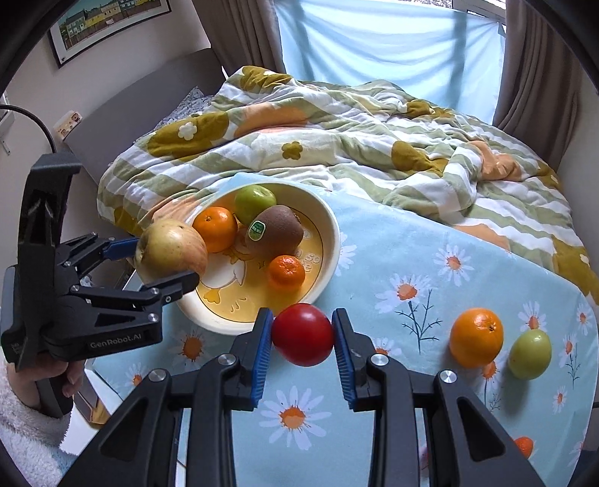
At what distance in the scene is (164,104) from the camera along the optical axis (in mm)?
954

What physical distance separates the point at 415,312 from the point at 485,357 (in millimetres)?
90

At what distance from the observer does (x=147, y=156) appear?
714 mm

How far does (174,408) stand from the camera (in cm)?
5.6

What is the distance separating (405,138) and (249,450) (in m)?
0.901

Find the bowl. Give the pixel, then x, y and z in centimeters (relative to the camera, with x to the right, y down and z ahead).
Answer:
(330, 241), at (3.3, -0.2, 24.4)

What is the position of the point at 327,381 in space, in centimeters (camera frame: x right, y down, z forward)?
(2.6, 12.7, 18.7)

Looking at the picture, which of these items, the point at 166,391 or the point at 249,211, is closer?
the point at 166,391

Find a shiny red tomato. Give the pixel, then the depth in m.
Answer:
[303, 335], 0.100 m

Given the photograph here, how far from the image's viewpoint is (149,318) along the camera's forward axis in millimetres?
111

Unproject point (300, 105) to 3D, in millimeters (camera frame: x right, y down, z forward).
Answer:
(3, -495, 731)

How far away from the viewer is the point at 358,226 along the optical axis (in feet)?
0.930

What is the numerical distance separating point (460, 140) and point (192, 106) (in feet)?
4.220

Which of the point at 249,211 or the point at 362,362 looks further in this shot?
the point at 249,211

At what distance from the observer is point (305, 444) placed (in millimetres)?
152

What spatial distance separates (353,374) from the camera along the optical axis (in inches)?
2.70

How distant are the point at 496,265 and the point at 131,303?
1.229 ft

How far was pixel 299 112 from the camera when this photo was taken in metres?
0.748

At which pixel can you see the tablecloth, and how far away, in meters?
(433,271), 0.231 meters

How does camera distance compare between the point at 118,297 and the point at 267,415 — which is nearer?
the point at 118,297
